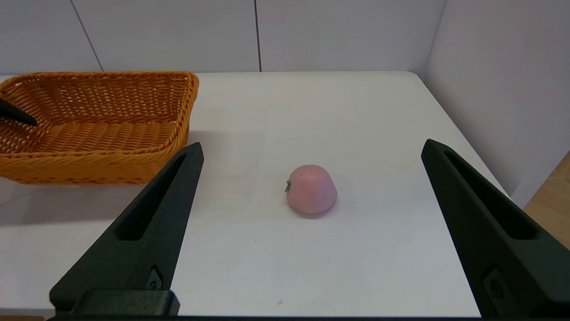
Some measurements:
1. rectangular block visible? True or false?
False.
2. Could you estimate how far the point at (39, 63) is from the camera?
It's roughly 68.8 cm from the lens.
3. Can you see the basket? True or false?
True.
